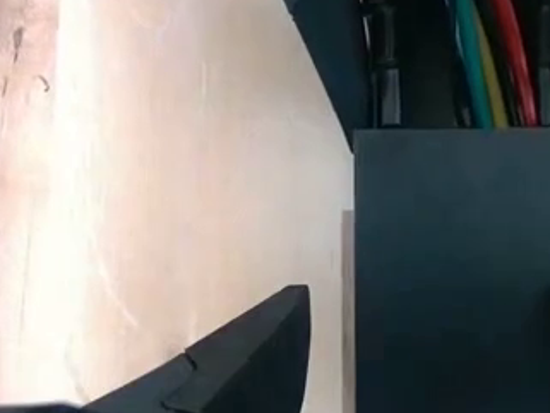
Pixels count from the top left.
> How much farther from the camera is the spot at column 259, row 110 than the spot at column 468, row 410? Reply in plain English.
By about 8 centimeters.
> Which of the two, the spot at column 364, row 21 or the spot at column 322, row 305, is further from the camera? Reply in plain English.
The spot at column 322, row 305 is more distant.
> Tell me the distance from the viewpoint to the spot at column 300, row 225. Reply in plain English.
Around 16 centimeters.
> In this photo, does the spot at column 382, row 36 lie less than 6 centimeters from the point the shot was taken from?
No.
